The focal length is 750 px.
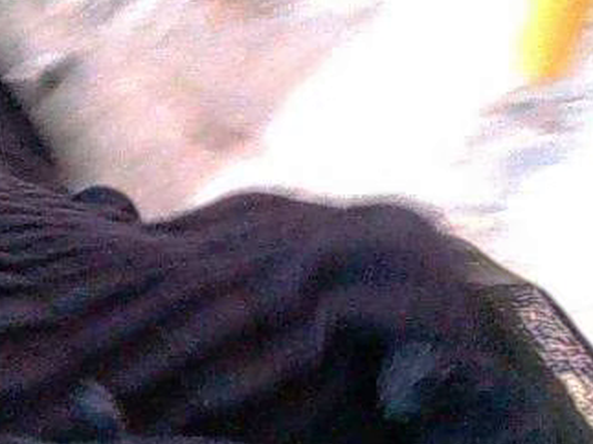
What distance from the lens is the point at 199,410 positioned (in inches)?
2.38

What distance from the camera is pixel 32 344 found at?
6.0 cm

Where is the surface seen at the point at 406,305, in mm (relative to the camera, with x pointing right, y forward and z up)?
(9, 65, -7)

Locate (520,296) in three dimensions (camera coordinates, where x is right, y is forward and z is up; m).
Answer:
(0.021, 0.072, -0.007)

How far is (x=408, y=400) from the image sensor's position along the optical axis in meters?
0.064

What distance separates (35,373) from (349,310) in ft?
0.089

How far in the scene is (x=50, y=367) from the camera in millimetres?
60

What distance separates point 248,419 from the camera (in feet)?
0.201

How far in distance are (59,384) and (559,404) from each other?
43mm

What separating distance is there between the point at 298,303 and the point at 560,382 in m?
0.025

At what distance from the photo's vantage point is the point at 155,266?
0.237 feet

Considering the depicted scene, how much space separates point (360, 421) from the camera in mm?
70

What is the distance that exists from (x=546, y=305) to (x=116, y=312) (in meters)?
0.041

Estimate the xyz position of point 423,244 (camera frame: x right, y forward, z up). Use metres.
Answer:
(0.011, 0.070, -0.002)

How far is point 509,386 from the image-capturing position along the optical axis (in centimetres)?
6.4

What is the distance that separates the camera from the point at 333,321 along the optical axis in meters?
0.065
